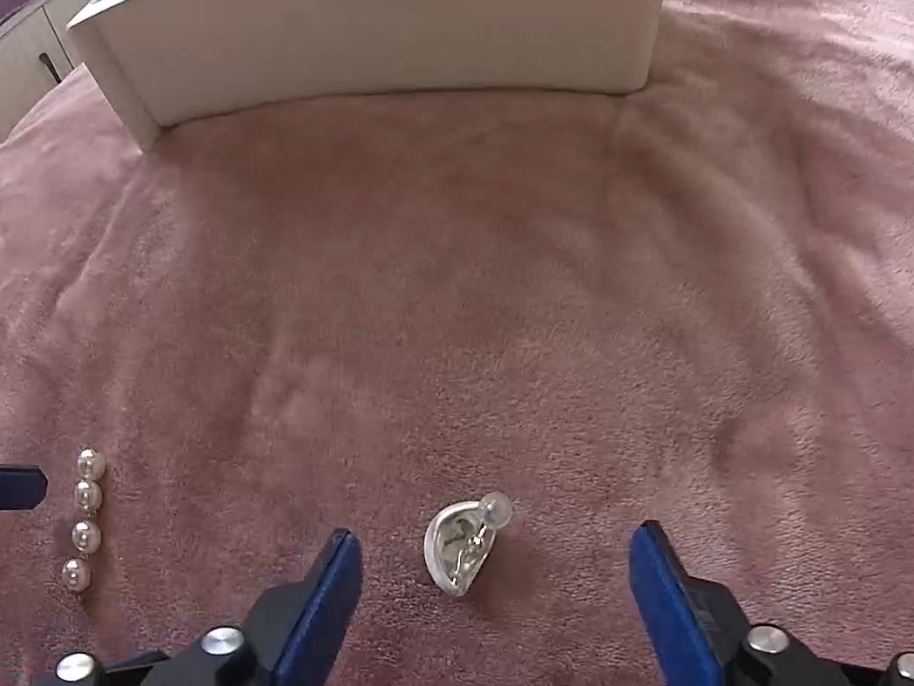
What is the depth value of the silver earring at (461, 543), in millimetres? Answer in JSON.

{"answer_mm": 138}

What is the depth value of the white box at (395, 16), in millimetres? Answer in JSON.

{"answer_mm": 191}

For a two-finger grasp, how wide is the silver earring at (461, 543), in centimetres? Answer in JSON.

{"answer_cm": 1.8}

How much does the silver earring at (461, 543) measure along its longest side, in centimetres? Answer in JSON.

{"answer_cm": 2.7}

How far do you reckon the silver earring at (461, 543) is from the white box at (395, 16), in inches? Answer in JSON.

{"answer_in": 8.5}

